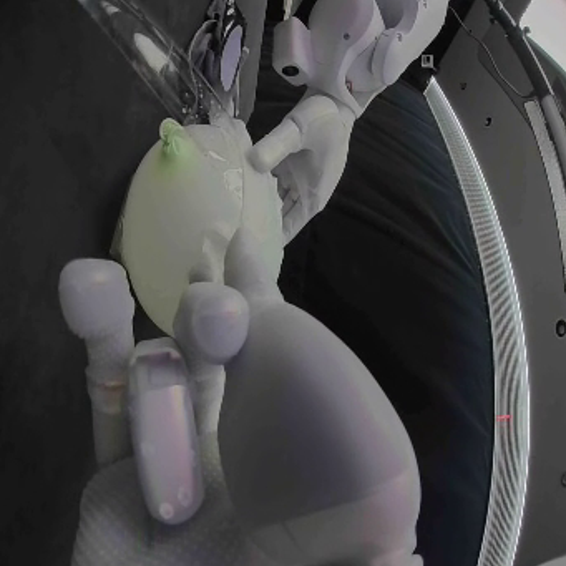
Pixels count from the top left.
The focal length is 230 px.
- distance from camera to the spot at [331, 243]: 96 cm
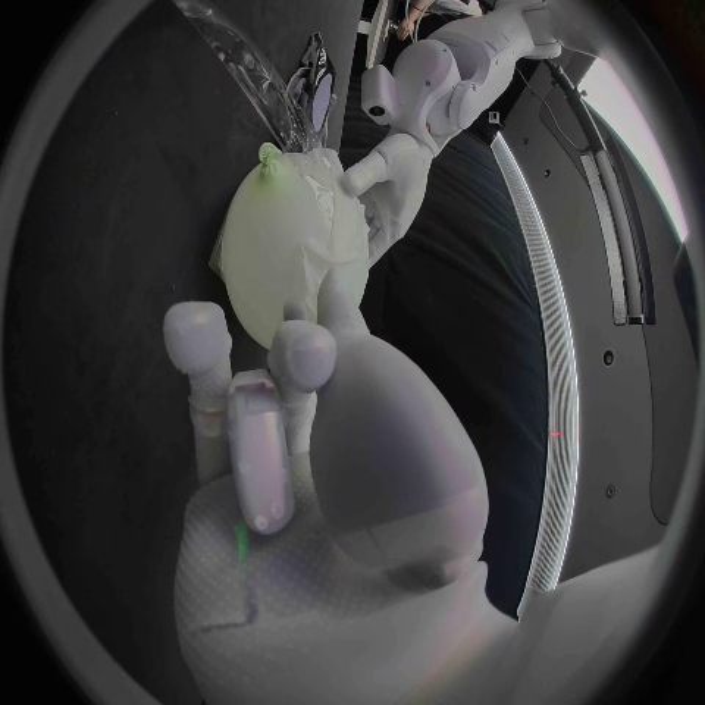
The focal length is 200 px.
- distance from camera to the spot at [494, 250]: 107 cm
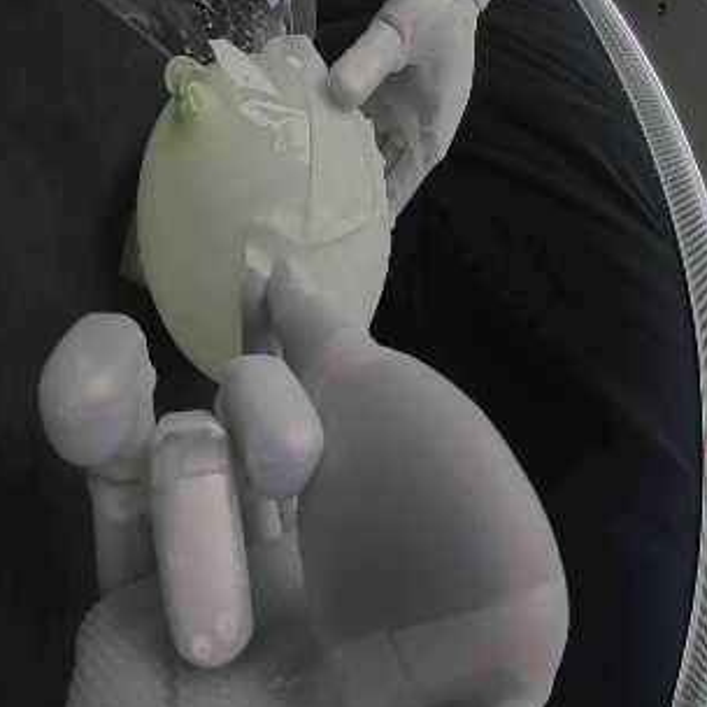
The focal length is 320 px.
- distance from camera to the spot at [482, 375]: 80 cm
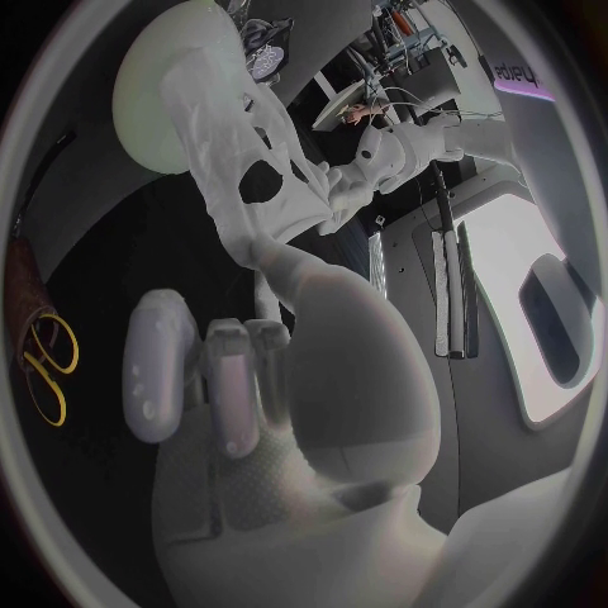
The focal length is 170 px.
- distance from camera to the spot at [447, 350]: 37 cm
